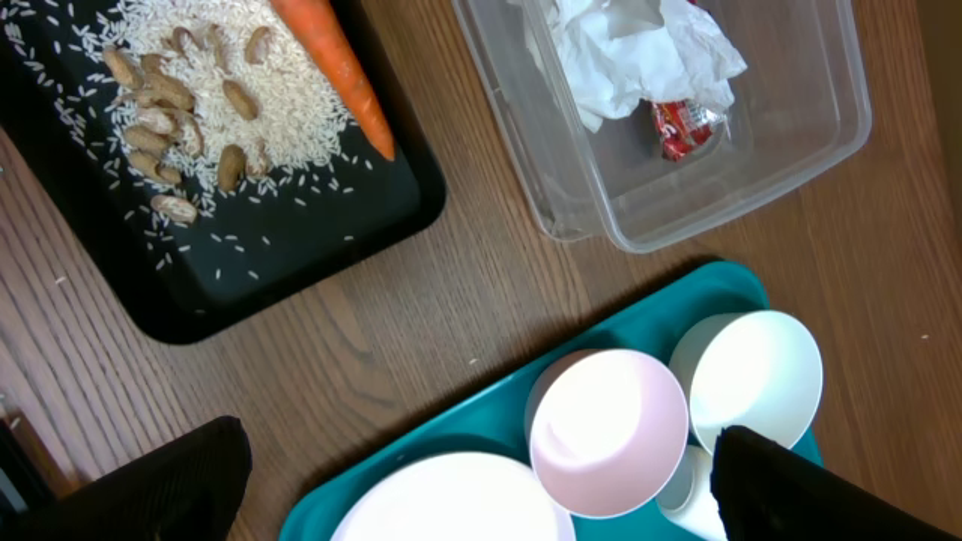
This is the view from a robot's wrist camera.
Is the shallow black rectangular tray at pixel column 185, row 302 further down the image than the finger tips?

no

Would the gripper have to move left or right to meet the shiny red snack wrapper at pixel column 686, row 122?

right

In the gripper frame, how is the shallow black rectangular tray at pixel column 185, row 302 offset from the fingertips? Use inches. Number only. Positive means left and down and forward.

[+7.2, +3.0, +7.4]

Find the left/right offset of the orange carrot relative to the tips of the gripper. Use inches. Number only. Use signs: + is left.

+3.1

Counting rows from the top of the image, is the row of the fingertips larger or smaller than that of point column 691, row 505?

smaller

